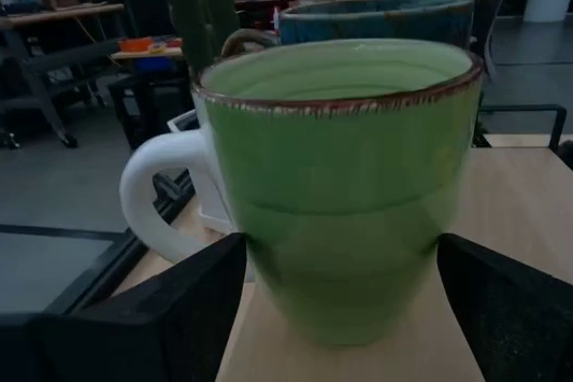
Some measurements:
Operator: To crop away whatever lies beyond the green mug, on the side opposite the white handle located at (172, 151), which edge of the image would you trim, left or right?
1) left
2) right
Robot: 2) right
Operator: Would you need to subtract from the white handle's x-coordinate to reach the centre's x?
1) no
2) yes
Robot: 1) no
